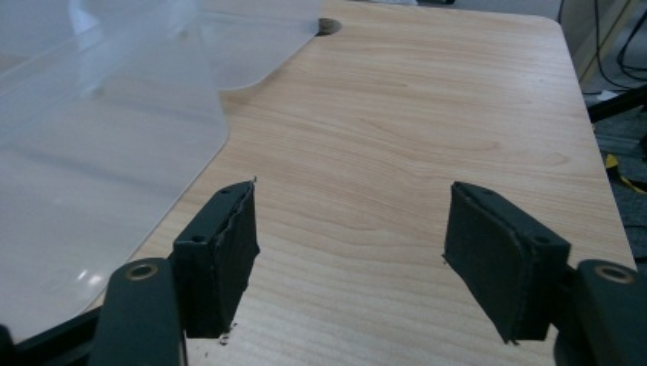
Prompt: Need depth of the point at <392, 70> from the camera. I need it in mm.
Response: 305 mm.

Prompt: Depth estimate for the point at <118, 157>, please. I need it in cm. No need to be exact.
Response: 17 cm.

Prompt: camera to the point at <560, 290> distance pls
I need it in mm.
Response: 67 mm.

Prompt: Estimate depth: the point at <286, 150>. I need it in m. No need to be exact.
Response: 0.24 m.

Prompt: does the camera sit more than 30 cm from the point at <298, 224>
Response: No.

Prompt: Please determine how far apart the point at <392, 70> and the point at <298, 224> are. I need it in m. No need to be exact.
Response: 0.19 m.

